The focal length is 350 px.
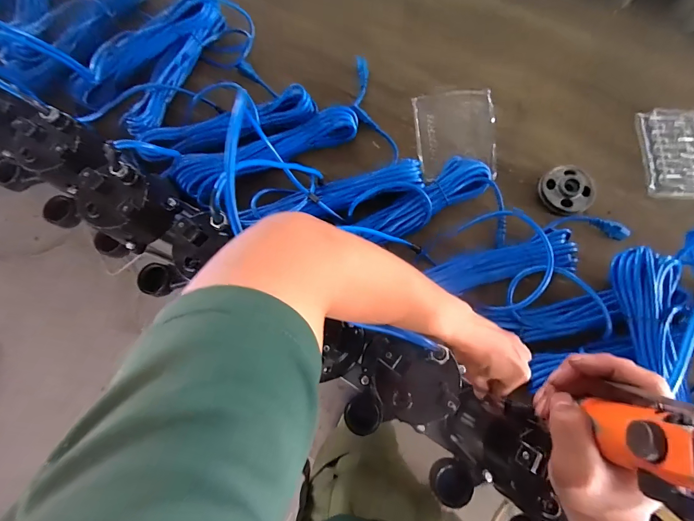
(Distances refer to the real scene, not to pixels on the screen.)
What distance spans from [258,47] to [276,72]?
0.07m

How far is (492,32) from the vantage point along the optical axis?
74.9cm

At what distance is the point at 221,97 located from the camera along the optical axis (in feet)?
2.25

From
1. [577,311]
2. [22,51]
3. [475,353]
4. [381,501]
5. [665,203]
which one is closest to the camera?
[475,353]

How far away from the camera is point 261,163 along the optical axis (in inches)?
21.00

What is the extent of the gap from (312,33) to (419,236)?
0.49 m

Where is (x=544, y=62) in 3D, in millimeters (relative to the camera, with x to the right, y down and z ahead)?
(398, -400, 706)

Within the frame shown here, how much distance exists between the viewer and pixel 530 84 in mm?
704

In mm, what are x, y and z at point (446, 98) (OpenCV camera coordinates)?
(190, -313, 673)

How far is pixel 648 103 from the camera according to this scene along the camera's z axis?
2.169 ft

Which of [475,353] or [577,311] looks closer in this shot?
[475,353]

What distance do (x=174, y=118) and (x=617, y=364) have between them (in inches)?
34.25

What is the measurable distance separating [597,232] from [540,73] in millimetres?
337

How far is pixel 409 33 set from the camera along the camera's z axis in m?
0.76

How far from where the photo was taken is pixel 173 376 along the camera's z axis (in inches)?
5.29

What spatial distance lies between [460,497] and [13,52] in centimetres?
116.6

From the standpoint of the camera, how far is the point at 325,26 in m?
0.74

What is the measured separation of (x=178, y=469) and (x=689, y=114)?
0.94 metres

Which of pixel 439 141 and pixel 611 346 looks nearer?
pixel 611 346

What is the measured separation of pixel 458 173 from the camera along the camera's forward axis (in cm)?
61.4

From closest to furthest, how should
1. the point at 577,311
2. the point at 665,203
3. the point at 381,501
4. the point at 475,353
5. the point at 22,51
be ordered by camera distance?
the point at 475,353, the point at 381,501, the point at 577,311, the point at 665,203, the point at 22,51

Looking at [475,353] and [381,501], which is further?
[381,501]

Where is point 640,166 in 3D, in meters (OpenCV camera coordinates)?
(0.539, -0.173, 0.648)
